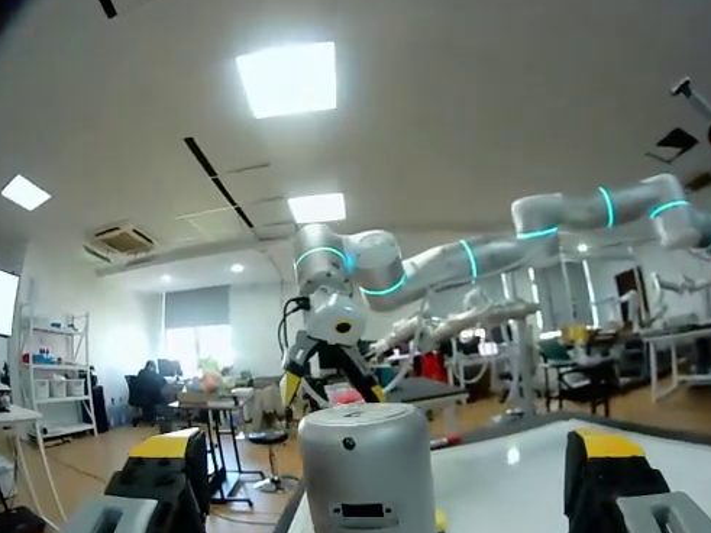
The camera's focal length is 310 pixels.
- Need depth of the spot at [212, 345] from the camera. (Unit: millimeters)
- About 4545mm.
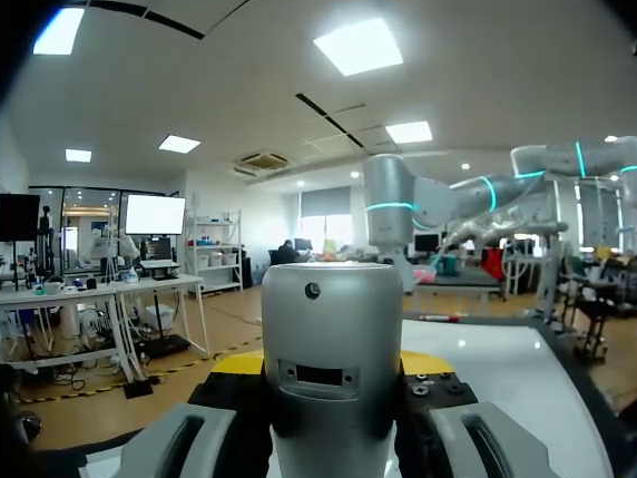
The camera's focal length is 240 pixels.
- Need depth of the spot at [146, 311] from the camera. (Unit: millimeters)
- About 2255mm.
